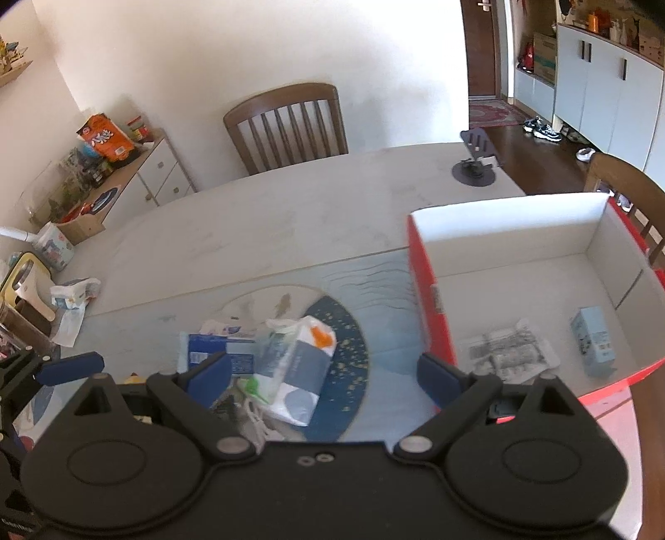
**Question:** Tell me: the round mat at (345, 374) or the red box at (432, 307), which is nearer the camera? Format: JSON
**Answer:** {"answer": "red box"}

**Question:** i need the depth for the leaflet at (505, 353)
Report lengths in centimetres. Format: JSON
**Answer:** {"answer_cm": 27.2}

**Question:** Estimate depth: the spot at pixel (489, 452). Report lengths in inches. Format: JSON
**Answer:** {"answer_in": 2.0}

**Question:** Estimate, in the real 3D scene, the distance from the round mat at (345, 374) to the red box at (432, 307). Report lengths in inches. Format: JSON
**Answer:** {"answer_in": 5.0}

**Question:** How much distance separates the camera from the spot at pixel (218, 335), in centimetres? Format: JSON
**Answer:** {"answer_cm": 33.5}

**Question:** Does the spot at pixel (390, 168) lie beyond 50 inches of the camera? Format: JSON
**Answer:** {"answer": false}

